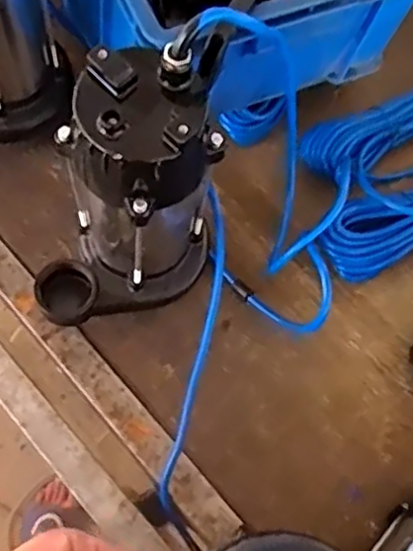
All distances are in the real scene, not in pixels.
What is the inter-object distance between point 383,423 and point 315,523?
11.9cm

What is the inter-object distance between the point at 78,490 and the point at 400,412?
0.32m

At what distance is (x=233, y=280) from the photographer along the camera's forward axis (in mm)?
651

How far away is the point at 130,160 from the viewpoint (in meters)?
0.40

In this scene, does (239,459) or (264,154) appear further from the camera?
(264,154)

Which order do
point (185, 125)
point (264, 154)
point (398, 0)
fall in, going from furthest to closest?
point (264, 154), point (398, 0), point (185, 125)

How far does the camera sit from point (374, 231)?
0.66m

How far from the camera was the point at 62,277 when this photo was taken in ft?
1.97

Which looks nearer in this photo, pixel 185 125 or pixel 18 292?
pixel 185 125

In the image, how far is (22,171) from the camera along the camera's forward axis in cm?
66.7

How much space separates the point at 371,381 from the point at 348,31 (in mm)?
338

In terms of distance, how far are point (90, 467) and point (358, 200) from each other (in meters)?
0.37

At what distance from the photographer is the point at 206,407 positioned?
24.19 inches

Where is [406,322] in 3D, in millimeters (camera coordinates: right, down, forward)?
(206, 50, 666)

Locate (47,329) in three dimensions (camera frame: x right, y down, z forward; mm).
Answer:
(-156, 54, 626)

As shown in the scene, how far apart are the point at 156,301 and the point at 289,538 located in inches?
11.09

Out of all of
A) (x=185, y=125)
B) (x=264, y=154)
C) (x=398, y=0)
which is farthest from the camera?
(x=264, y=154)

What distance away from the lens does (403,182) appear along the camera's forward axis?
719mm

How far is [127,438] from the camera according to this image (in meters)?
0.59

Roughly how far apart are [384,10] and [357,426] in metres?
0.40

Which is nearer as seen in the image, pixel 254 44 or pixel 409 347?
pixel 254 44

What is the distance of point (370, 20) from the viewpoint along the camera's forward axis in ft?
2.04

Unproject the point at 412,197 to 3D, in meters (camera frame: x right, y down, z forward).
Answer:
(0.213, -0.078, 0.675)
